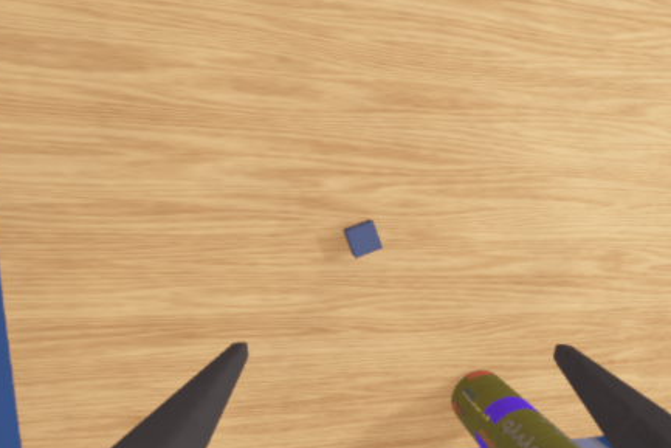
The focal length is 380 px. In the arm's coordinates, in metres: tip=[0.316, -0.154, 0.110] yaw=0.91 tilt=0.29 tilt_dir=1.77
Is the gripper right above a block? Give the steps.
Block: pixel (363, 239)
Where the gripper would land: (336, 259)
Error right in the picture ≈ 0.019 m
Error up in the picture ≈ 0.017 m
Picture right, in the arm's axes = (cos(yaw), sin(yaw)) = (cos(0.91), sin(0.91)) = (0.614, 0.790)
Picture up, in the arm's axes = (-sin(yaw), cos(yaw)) = (-0.790, 0.614)
Move = error right * picture right + error up * picture up = 0.019 * (0.614, 0.790) + 0.017 * (-0.790, 0.614) = (-0.002, 0.025) m
Target = tip + move = (0.316, -0.154) + (-0.002, 0.025) = (0.314, -0.129) m
Distance to move = sqrt((-0.002)^2 + 0.025^2) = 0.025 m
Lined up (within 0.02 m)? 0.025 >= 0.02, so no
